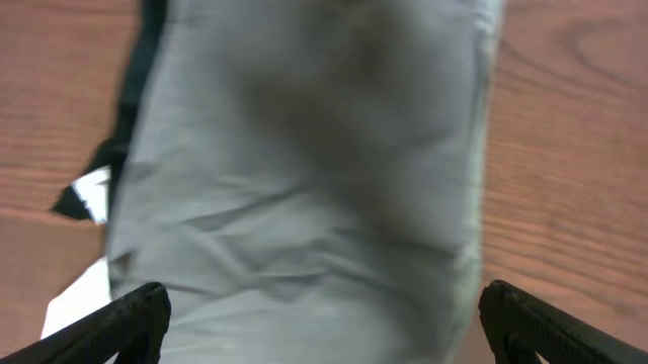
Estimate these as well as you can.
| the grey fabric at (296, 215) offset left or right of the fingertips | Left: 2.0 cm. |
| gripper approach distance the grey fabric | 11.6 cm. |
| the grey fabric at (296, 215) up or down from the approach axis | Down. |
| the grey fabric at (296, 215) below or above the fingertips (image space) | Above. |
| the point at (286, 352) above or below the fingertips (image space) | Below. |
